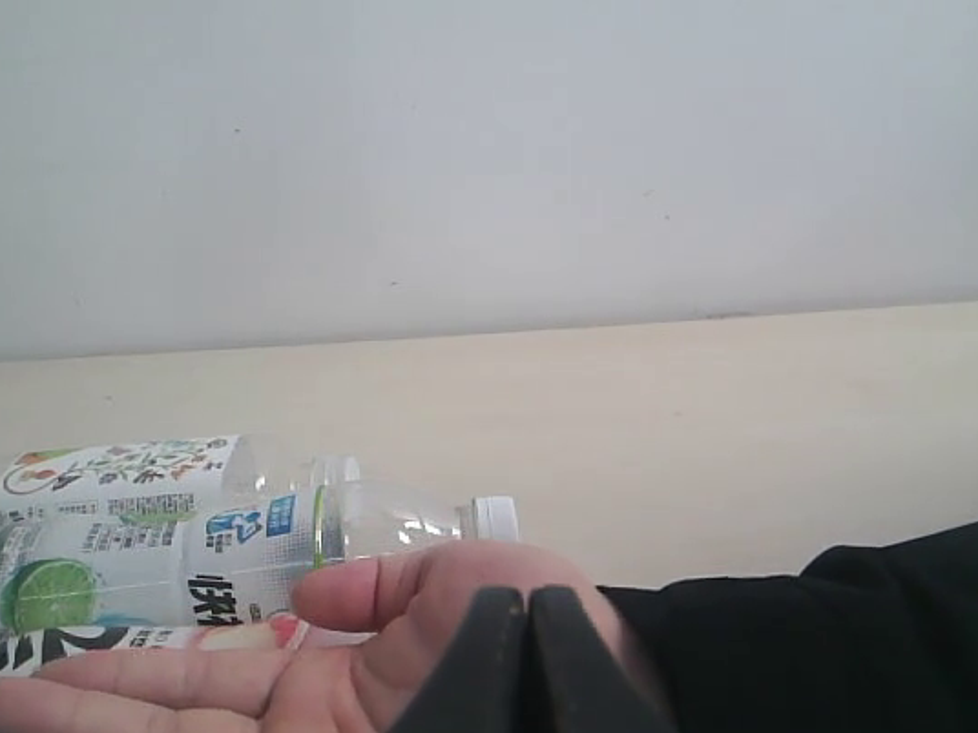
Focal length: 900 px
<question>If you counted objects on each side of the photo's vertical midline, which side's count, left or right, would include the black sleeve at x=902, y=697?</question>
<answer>right</answer>
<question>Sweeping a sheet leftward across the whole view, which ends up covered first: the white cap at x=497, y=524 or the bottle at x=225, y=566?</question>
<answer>the white cap</answer>
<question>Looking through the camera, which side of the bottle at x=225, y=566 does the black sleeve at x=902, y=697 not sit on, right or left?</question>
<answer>left</answer>
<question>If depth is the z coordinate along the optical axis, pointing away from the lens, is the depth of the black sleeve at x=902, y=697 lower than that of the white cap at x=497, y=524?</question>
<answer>yes</answer>
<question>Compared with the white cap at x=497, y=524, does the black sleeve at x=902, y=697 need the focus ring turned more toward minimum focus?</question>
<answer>yes</answer>
